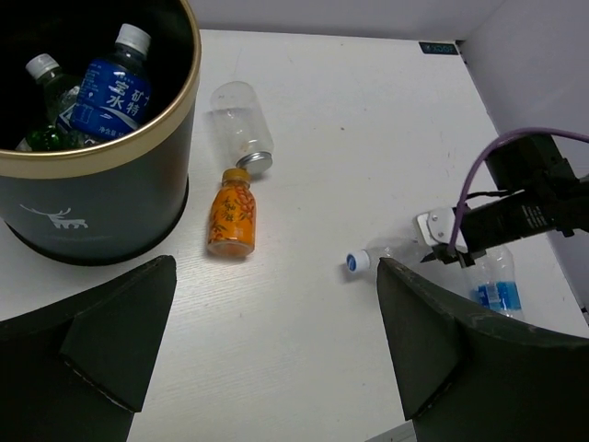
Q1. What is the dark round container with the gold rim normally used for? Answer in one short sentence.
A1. It is normally used for holding rubbish.

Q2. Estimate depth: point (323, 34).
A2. In camera coordinates, point (323, 34) has a depth of 71.9 centimeters.

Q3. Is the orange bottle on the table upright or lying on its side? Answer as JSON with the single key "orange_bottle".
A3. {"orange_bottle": "lying on its side"}

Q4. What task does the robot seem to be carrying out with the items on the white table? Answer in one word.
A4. Tidying

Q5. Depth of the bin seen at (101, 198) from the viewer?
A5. From the viewpoint of this photo, the bin seen at (101, 198) is 29.1 centimeters away.

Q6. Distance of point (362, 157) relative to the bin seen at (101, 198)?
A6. The actual distance between the bin seen at (101, 198) and point (362, 157) is close to 46.3 centimeters.

